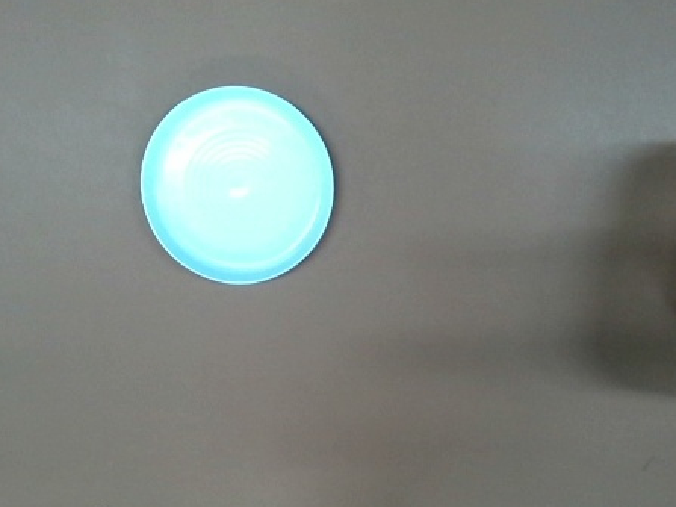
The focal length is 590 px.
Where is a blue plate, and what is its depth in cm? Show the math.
Position in the image: (238, 173)
Opposite edges: (237, 87), (237, 283)
Apparent size = 283 − 87 = 196 px
Real size ≈ 18.7 cm
Distance = focal length × real size / apparent size = 590 × 18.7 / 196 = 56.3 cm
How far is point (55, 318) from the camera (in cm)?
61.4
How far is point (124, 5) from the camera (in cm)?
54.8
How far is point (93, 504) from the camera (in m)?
0.660
